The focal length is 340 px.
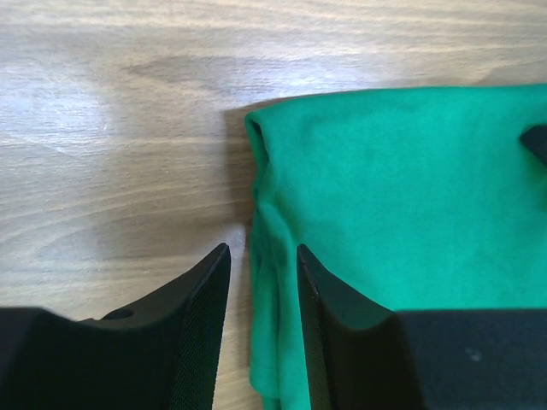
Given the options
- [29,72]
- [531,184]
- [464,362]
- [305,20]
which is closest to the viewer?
[464,362]

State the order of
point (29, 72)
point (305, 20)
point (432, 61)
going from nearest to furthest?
point (29, 72) → point (305, 20) → point (432, 61)

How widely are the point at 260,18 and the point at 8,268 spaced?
15.5cm

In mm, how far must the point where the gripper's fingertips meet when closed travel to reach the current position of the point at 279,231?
22

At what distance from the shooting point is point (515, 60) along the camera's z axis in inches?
8.18

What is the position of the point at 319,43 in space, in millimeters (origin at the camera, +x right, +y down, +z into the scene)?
(21, -80, 161)

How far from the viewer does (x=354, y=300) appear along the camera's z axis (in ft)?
0.278

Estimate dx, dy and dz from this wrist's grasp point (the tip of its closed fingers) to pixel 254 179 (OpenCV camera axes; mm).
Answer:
(-4, -33, 19)

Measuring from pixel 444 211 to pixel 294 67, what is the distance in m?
0.128

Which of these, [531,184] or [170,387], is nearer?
[170,387]

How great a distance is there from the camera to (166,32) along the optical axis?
0.450 feet

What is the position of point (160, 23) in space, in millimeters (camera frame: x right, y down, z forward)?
(-47, -76, 136)

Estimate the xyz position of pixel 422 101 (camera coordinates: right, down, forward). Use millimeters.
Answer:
(80, -59, 182)

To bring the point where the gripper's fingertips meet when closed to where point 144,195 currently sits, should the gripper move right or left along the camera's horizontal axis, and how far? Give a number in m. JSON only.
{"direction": "left", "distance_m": 0.054}

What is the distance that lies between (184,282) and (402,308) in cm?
16.4

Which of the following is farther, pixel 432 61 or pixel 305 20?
pixel 432 61

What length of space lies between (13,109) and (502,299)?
1.004 ft

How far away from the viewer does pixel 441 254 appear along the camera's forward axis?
214 mm

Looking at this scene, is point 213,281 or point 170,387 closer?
point 170,387

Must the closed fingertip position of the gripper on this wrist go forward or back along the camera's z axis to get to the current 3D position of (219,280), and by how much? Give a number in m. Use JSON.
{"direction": "back", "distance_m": 0.035}

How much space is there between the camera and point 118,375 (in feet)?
0.167

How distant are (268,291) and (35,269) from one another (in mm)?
109

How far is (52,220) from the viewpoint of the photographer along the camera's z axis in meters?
0.143

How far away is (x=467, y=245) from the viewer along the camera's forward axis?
220mm

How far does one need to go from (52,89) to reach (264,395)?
18.6 cm

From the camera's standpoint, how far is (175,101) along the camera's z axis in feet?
0.480

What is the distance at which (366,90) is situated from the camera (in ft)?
0.571
